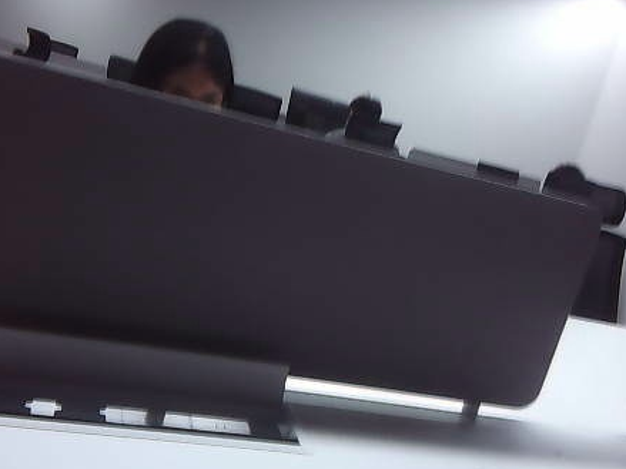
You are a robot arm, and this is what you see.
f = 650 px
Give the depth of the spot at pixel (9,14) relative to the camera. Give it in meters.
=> approximately 4.134 meters
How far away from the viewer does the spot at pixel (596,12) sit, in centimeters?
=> approximately 435.2 centimeters
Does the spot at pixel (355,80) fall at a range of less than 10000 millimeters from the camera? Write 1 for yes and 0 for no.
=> 1
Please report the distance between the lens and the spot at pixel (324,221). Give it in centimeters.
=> approximately 81.9 centimeters
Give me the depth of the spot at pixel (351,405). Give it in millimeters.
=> approximately 900 millimeters
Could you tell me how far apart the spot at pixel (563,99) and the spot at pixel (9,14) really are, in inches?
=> approximately 145.4 inches
